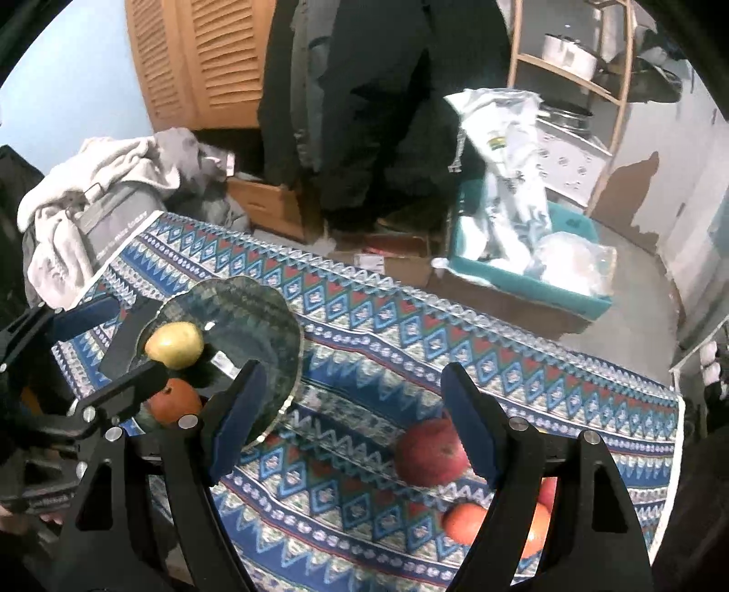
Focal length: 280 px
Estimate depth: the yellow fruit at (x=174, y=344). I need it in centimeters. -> 29.1cm
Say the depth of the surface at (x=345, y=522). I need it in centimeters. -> 20.0cm
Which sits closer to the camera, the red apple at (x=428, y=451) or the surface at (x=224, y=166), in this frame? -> the red apple at (x=428, y=451)
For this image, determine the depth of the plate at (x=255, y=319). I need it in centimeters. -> 34.8cm
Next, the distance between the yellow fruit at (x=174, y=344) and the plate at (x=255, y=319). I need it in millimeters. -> 112mm
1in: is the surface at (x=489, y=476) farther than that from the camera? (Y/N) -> Y
